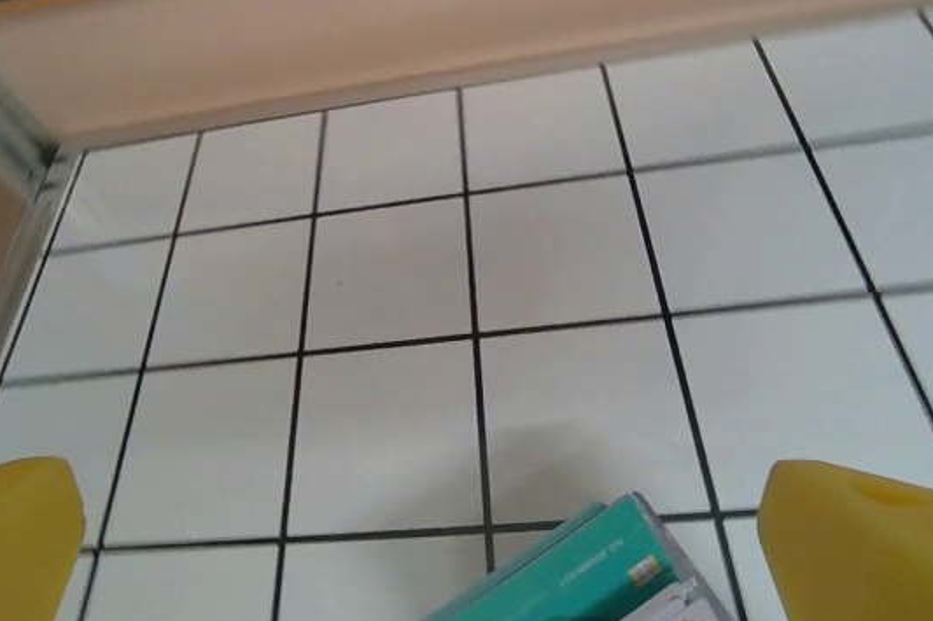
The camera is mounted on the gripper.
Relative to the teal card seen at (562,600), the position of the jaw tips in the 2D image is higher.
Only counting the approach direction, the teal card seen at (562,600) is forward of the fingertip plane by 8.6 centimetres.
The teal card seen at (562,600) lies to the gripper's right.
